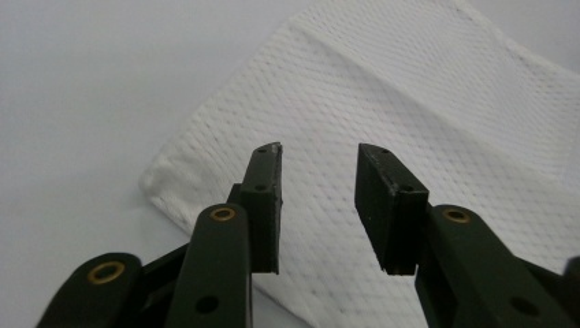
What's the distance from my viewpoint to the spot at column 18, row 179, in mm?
About 129 mm
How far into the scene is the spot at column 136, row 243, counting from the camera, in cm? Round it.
About 13 cm
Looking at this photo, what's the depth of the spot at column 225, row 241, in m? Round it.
About 0.06 m
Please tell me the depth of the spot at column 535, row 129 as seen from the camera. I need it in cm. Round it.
About 22 cm
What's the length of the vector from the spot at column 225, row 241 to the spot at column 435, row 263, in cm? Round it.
About 5 cm
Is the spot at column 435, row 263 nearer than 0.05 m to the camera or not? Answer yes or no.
No
